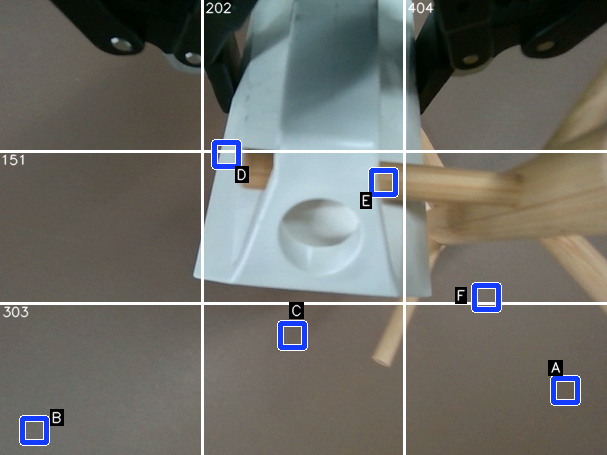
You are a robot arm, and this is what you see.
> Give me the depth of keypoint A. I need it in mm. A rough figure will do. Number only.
329
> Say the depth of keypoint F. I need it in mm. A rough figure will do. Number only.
343
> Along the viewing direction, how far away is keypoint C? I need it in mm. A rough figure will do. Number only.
360
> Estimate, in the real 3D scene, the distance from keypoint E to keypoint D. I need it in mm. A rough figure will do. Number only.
52
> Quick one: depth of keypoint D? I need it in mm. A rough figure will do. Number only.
120
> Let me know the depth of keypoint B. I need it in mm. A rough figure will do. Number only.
380
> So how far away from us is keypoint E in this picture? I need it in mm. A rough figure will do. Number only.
99
